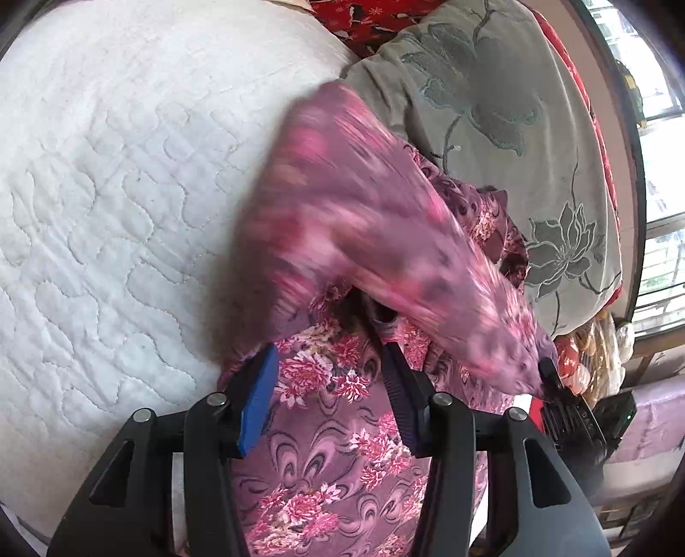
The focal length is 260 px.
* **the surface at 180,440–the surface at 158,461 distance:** 11 mm.
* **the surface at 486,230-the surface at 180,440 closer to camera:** The surface at 180,440.
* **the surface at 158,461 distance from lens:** 51 mm.
